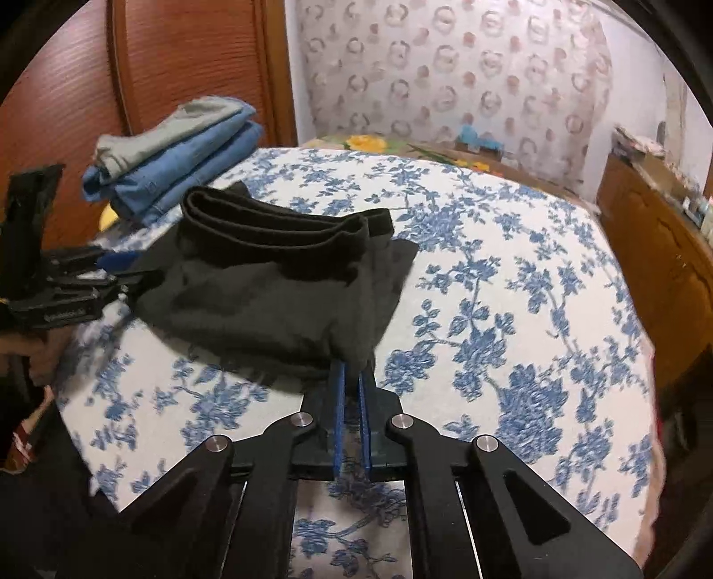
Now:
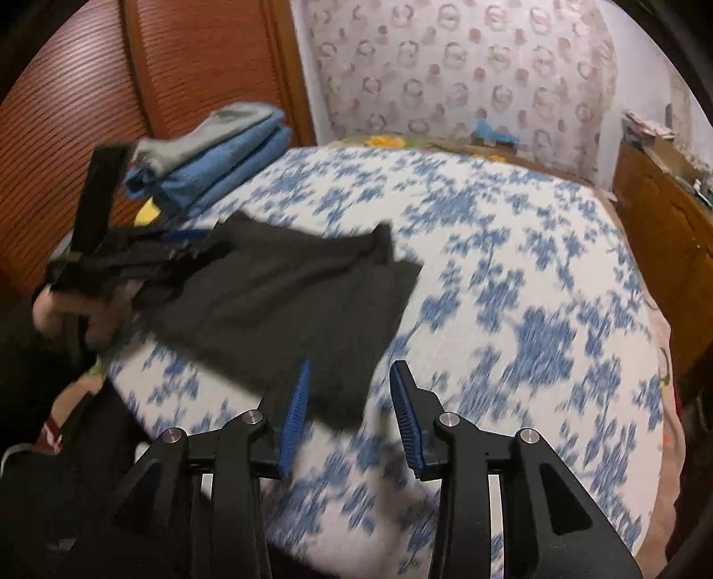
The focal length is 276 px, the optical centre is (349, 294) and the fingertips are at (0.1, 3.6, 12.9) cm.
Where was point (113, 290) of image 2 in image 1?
[46, 329]
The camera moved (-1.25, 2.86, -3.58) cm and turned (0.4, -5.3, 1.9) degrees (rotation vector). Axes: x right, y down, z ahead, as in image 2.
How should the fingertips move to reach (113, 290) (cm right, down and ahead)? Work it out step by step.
Same point in image 1: (46, 329)
Lens distortion: too large to triangulate
Depth by eye ~ 17.5 cm
Right of the camera ~ -20.6 cm
Down from the camera ~ -0.4 cm
Offset = (right, down, depth) - fingertips = (-20.6, -0.4, 17.5) - (0.1, 3.6, 12.9) = (-20.7, -4.0, 4.6) cm
Between the fingers? no
